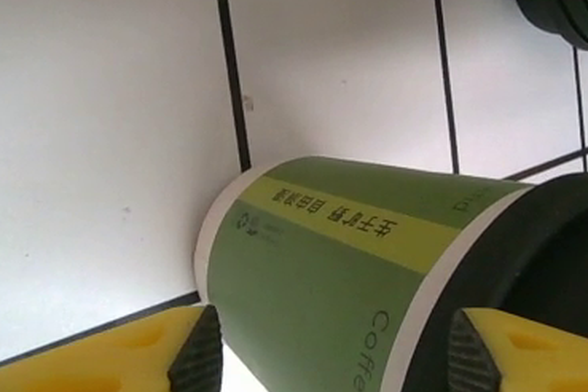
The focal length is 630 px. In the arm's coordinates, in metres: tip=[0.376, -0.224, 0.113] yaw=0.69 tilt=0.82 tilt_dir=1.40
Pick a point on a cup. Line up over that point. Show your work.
Cup: at (346, 309)
Where the gripper would land: (96, 241)
Offset right in the image: about 0.019 m
Offset up in the image: about -0.003 m
Image right, in the arm's axes = (cos(yaw), sin(yaw)) = (cos(0.69), sin(0.69)) = (0.771, 0.637)
Image up, in the arm's axes = (-sin(yaw), cos(yaw)) = (-0.637, 0.771)
Move = offset right * image right + offset up * image up = 0.019 * (0.771, 0.637) + (-0.003) * (-0.637, 0.771) = (0.017, 0.010) m
New position = tip + move = (0.376, -0.224) + (0.017, 0.010) = (0.393, -0.214) m
Length of the move = sqrt(0.017^2 + 0.010^2) = 0.01972 m
Lined up before moving (within 0.02 m)? 0.01972 < 0.02, so yes
